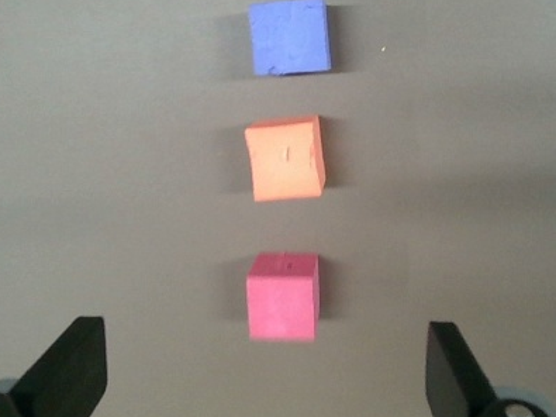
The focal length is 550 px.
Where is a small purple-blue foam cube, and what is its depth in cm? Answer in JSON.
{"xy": [289, 30], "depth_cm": 44.8}
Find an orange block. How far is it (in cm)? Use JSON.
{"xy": [283, 145], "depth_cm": 46.7}
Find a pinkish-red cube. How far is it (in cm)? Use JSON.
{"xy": [283, 279], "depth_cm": 48.6}
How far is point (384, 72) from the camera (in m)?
0.505
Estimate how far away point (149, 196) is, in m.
0.547
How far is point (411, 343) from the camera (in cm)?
54.4
